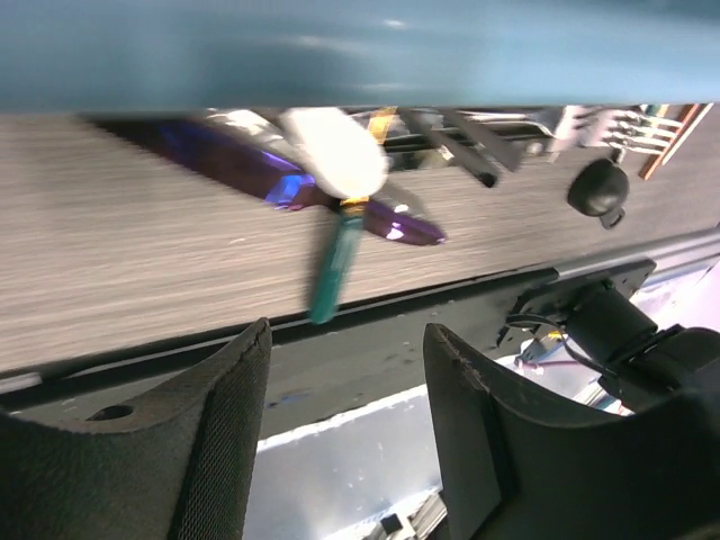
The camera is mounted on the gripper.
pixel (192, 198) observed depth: 17.4 cm
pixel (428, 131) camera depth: 19.7 cm
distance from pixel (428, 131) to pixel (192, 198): 10.5 cm
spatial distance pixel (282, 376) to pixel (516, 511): 23.4 cm
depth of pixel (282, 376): 28.9 cm
